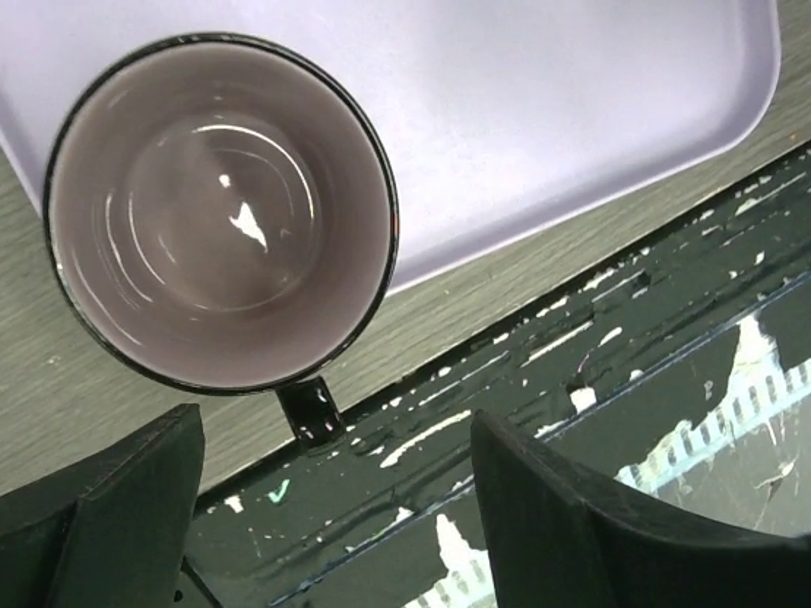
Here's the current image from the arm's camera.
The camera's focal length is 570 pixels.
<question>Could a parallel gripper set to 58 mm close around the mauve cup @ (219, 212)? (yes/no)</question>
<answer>No.</answer>
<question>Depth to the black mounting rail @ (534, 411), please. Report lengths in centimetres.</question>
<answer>Estimated at 28.3 cm.</answer>
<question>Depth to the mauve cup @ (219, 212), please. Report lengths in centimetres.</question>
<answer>Looks like 21.6 cm.</answer>
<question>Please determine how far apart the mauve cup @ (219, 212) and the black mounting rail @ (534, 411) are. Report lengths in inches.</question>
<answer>approx 6.9 in</answer>
